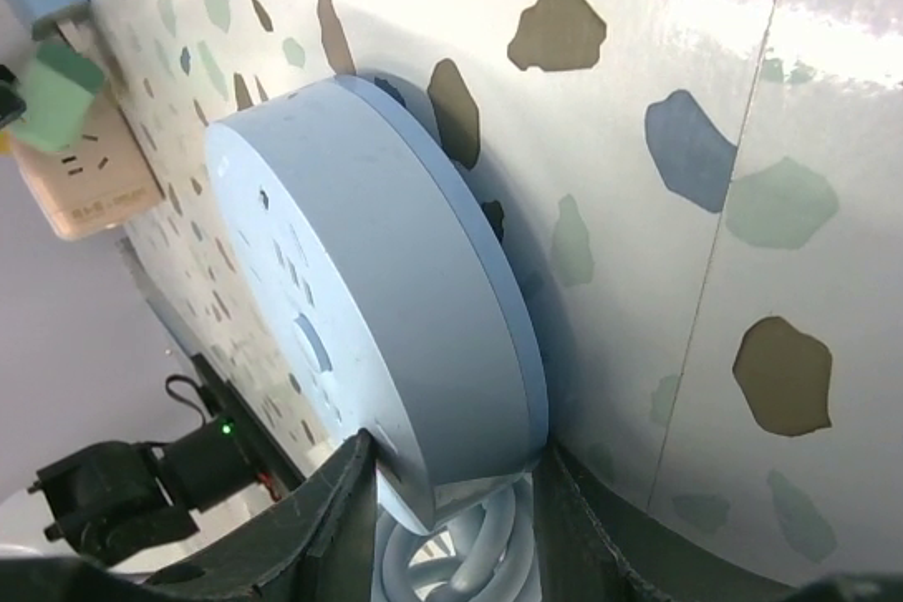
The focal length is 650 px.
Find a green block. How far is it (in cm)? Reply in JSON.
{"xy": [62, 82], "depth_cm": 30.1}
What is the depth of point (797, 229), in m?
0.075
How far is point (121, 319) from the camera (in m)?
0.719
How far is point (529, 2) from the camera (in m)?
0.090
